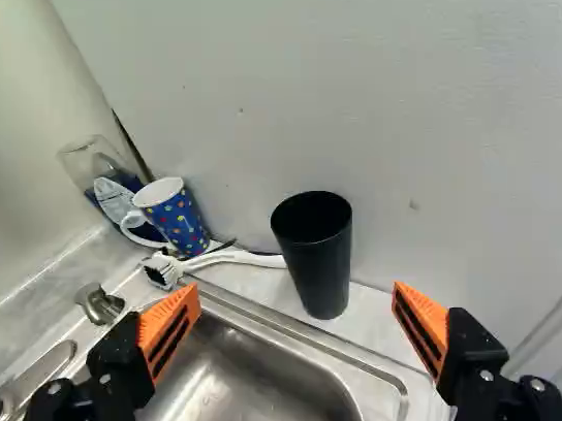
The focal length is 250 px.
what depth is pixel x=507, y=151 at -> The camera's distance to pixel x=507, y=151 comes out to 184 millimetres.
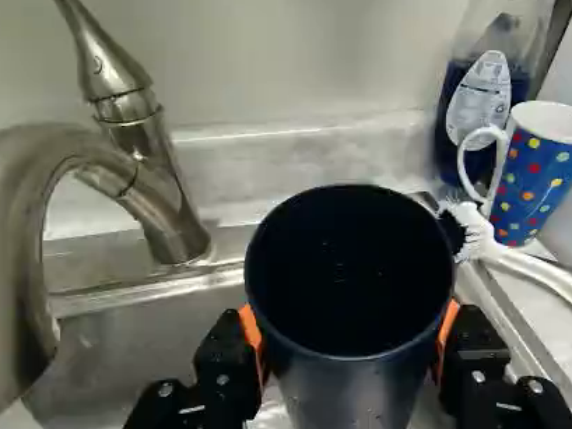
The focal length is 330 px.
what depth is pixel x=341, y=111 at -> The camera's distance to pixel x=341, y=111 comes out to 410 millimetres.
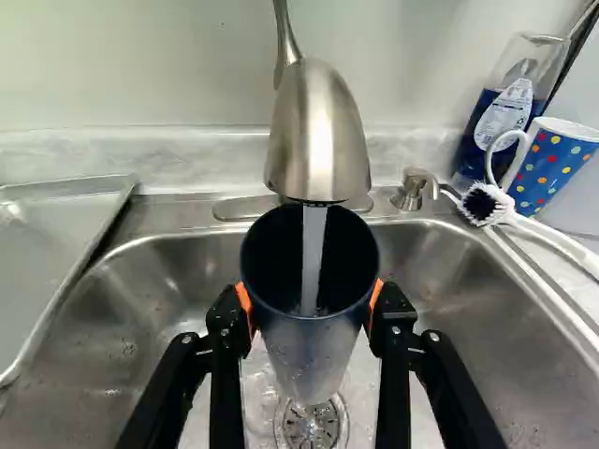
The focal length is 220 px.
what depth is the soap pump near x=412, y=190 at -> The camera's distance to the soap pump near x=412, y=190 comes out to 364 millimetres.
